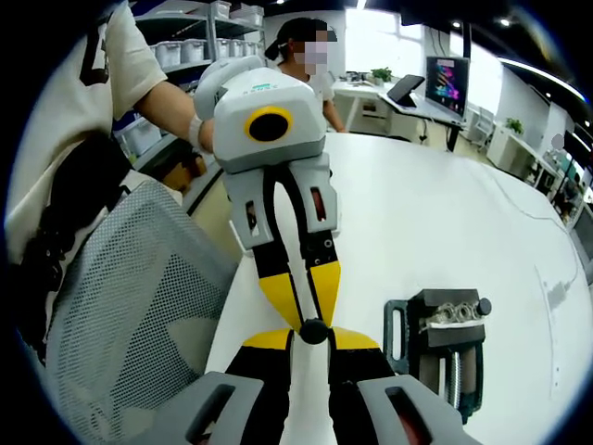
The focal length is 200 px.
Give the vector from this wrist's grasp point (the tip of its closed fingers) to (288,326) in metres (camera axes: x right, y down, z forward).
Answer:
(-0.022, 0.035, 0.066)

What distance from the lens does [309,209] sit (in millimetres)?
134

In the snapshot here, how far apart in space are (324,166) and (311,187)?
0.021m

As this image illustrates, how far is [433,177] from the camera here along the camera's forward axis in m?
0.373

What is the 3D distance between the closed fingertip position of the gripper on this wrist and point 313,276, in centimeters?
3.5

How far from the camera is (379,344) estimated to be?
17.3 centimetres

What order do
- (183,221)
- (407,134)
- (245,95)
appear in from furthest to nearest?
(407,134)
(183,221)
(245,95)

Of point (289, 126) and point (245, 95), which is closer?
point (245, 95)

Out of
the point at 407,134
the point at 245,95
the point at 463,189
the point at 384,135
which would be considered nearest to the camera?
the point at 245,95

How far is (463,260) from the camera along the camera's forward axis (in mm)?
227

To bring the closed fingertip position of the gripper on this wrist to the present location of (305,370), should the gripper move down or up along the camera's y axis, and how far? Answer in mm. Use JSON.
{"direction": "down", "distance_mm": 71}

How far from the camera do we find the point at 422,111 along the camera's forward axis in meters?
0.467

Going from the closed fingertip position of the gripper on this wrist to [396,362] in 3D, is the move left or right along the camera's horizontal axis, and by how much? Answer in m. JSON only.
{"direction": "right", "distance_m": 0.086}

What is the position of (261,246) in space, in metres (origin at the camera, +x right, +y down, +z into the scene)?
(-0.029, 0.007, 0.129)

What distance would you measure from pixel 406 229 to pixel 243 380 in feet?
0.948

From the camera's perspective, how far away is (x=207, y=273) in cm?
22.4

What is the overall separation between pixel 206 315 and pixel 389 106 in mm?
777

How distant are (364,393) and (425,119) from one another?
2.274ft

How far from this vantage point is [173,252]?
0.615ft

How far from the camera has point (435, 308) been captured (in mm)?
151

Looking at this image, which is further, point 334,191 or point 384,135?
point 384,135

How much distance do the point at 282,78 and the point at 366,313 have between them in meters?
0.224

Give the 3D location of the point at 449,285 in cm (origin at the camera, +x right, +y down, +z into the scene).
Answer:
(19.3, 6.7, 20.7)

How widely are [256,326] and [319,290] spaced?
0.367ft

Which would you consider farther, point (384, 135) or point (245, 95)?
point (384, 135)

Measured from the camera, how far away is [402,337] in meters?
0.171

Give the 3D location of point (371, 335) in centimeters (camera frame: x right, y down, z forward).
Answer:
(6.9, 10.5, 18.1)
